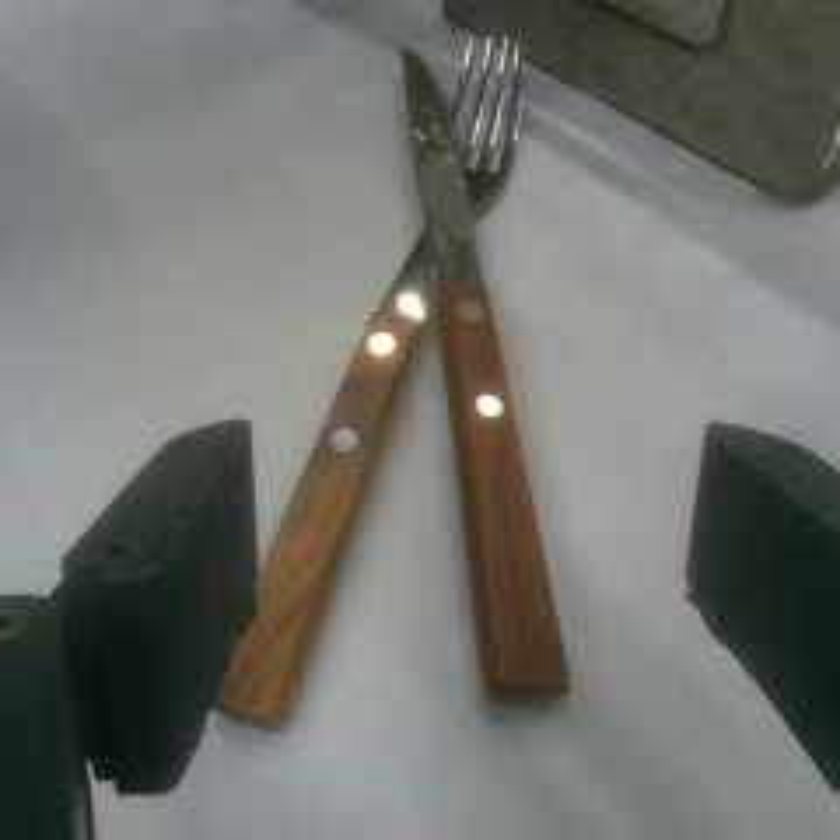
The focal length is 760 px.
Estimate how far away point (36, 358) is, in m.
0.212
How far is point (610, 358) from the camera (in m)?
0.185
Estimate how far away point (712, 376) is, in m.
0.179
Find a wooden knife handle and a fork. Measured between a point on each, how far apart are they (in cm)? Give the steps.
Wooden knife handle: pixel (523, 652), depth ≈ 14.1 cm
Fork: pixel (299, 568), depth ≈ 15.7 cm
Gap in the image plane ≈ 4.5 cm
Depth gap = 15.7 - 14.1 = 1.6 cm
Total distance = sqrt(gap in the image plane^2 + depth gap^2) = sqrt(4.5^2 + 1.6^2) = 4.8 cm
